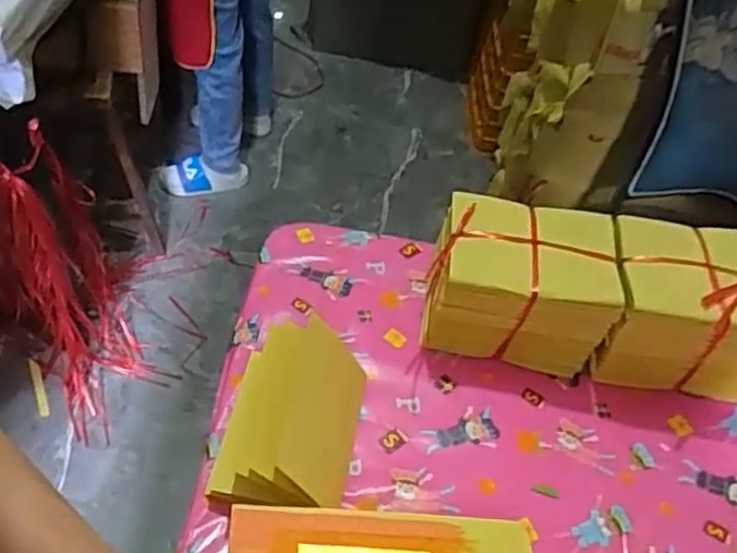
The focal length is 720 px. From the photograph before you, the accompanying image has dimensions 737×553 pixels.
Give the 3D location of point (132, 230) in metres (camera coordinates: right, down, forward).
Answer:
(-0.593, -0.114, 1.732)

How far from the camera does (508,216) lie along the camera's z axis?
744mm

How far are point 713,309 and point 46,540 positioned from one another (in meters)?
0.592

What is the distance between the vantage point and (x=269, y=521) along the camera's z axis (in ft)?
1.800

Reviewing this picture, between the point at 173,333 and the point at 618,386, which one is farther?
the point at 173,333

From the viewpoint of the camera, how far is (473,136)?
2.019 meters

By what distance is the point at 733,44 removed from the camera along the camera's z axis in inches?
46.33

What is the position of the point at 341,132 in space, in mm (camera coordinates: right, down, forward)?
(-86, -421, 2111)

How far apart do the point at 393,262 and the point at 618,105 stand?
2.595 ft

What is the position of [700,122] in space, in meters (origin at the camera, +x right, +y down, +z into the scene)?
(0.556, -0.262, 1.316)

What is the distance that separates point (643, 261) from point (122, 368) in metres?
1.148

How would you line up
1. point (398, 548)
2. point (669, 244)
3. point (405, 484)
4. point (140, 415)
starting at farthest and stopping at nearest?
1. point (140, 415)
2. point (669, 244)
3. point (405, 484)
4. point (398, 548)

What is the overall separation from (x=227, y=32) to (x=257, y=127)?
15.93 inches

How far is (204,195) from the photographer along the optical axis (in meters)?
1.862

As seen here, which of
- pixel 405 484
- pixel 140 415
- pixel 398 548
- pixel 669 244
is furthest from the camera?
pixel 140 415

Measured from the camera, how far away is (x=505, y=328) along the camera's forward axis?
732 mm

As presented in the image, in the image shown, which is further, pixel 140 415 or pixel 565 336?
pixel 140 415

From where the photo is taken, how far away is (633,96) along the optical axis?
1.392 m

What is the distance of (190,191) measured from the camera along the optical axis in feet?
6.097

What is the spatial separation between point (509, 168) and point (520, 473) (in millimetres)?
1119

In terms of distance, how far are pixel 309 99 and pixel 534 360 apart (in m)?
1.570

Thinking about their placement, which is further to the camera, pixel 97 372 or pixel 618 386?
pixel 97 372

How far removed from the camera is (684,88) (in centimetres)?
128.0
